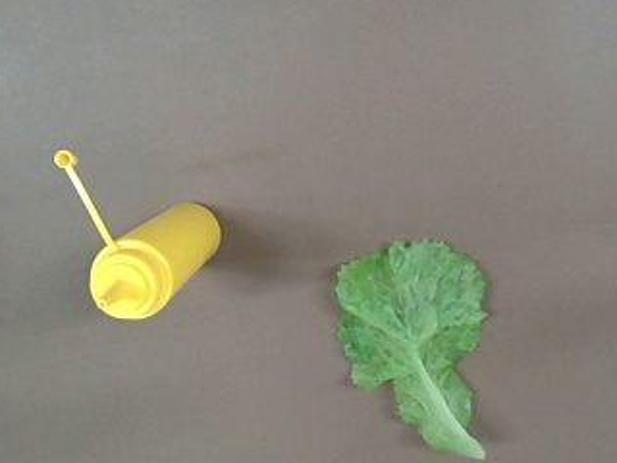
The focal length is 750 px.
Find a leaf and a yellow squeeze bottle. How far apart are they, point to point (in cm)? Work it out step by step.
Leaf: pixel (409, 296), depth ≈ 55.0 cm
Yellow squeeze bottle: pixel (139, 267), depth ≈ 41.3 cm
Gap across the image ≈ 15.8 cm
Depth gap = 55.0 - 41.3 = 13.7 cm
Distance = √(gap across the image² + depth gap²) = √(15.8² + 13.7²) = 20.9 cm
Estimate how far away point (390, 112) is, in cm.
54.5
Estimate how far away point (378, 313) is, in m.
0.549
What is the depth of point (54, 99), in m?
0.544
